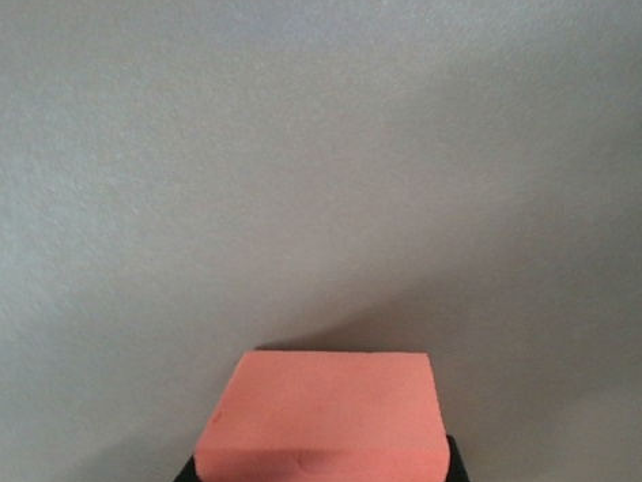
Depth estimate for the orange block at (321, 467), please.
Its depth is about 4.6 inches.

